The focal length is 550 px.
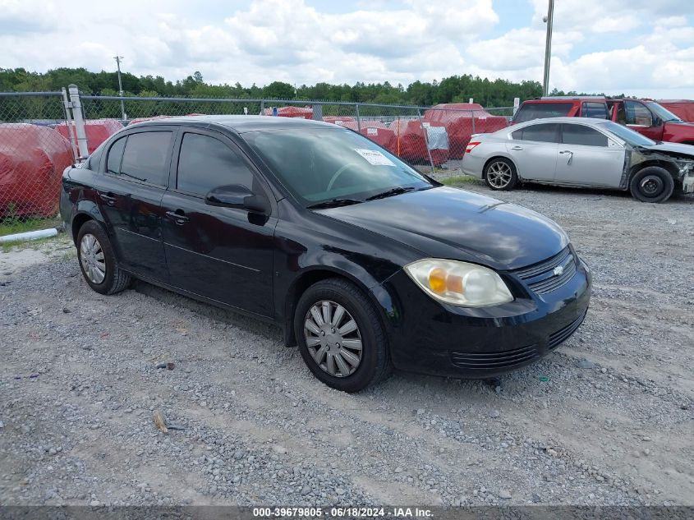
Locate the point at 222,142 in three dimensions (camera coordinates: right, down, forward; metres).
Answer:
(-0.91, -0.86, 4.07)

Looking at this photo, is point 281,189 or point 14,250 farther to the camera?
point 14,250

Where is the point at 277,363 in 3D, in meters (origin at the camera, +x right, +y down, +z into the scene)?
(-0.50, 0.73, 3.93)

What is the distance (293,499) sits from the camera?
8.47 feet

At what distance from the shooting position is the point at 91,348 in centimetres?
419

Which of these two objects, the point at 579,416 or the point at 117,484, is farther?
the point at 579,416

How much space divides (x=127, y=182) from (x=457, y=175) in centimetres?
1062

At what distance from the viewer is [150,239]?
4484mm

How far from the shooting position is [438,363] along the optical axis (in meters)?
3.15

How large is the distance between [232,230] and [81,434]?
1.56m

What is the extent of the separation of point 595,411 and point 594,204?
775cm

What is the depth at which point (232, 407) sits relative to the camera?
133 inches

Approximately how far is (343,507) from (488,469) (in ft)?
2.54

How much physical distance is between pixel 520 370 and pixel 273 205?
2.02 m

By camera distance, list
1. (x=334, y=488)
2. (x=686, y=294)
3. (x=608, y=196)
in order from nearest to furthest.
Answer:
(x=334, y=488)
(x=686, y=294)
(x=608, y=196)

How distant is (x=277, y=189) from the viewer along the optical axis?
147 inches

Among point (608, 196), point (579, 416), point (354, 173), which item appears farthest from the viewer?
point (608, 196)

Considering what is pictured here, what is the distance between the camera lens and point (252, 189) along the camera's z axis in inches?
149

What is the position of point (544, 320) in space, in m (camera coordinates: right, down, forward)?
(1.14, 0.35, 3.18)

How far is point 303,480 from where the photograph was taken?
271 centimetres

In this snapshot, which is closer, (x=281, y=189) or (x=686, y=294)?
(x=281, y=189)

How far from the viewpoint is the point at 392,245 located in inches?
127

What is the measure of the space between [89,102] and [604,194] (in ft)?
32.7
